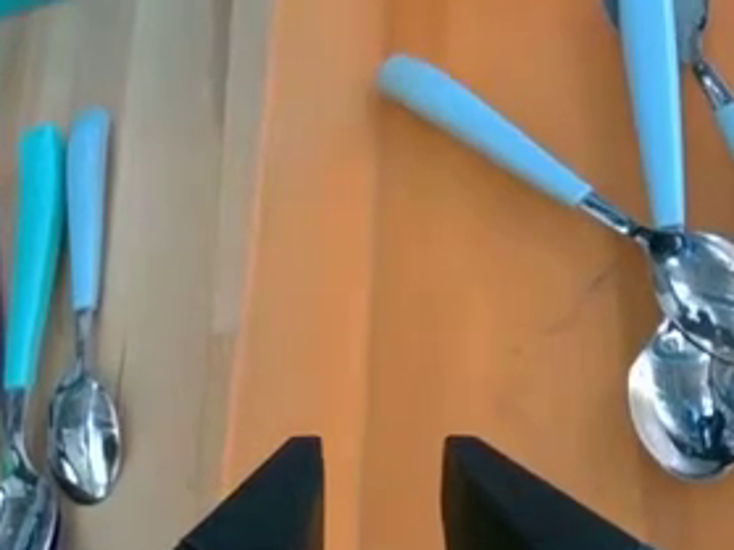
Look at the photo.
Weighing the spot at <353, 106> against the spot at <651, 493> for camera distance, the nearer is the spot at <651, 493>.
Measured in 3D, the distance from the spot at <651, 493> to the spot at <106, 140> is 238 mm.
Of the spot at <587, 251> and the spot at <206, 285>, the one in front from the camera's view is the spot at <587, 251>.
